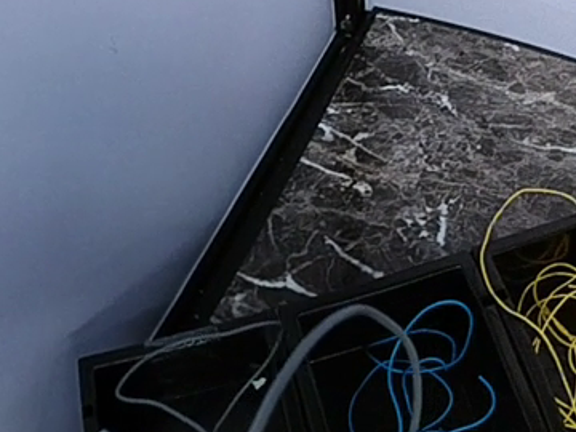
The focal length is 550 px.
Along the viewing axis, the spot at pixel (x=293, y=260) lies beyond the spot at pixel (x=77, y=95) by 0.137 m.
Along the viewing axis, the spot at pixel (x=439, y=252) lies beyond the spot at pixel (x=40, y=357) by 0.100 m.
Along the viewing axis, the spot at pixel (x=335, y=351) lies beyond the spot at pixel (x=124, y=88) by 0.048 m.
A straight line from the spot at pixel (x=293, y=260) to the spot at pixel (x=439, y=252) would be 0.112 m long.
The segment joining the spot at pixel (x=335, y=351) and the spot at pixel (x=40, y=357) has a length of 0.193 m.
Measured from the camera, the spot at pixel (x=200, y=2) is 0.360 m away.
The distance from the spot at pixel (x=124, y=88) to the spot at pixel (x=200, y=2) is 0.093 m.
